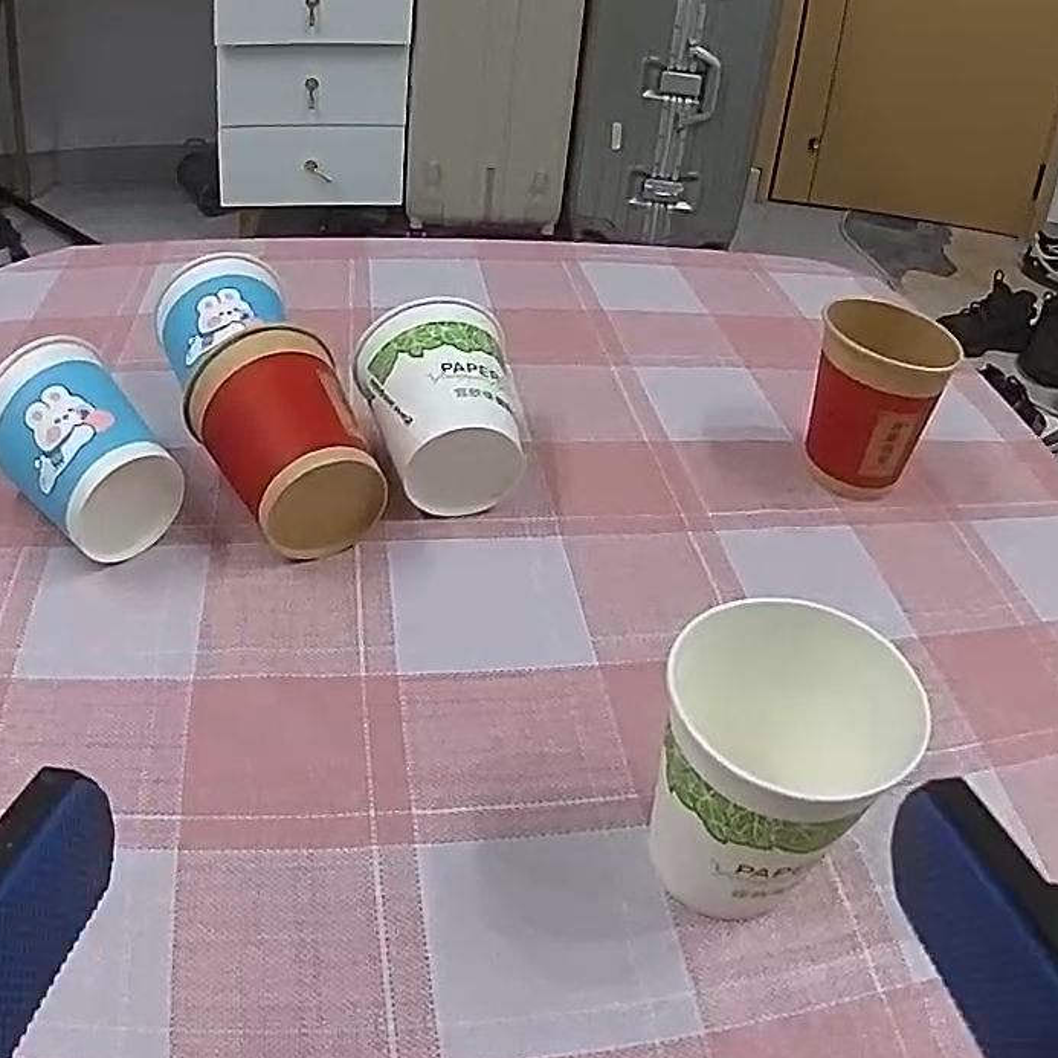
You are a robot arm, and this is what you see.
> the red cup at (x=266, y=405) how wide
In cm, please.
6.0 centimeters
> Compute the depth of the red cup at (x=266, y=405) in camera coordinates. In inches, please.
15.1 inches
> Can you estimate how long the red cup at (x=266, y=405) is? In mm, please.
104 millimeters
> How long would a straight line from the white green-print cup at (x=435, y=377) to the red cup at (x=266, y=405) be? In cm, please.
7.7 centimeters
